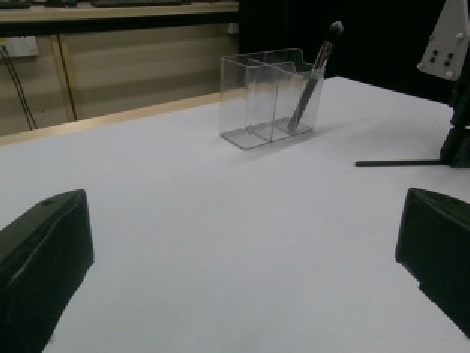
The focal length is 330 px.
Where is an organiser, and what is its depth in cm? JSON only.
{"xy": [269, 110], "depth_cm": 39.0}
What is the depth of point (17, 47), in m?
1.231
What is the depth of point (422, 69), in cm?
34.2
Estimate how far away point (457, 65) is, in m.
0.307
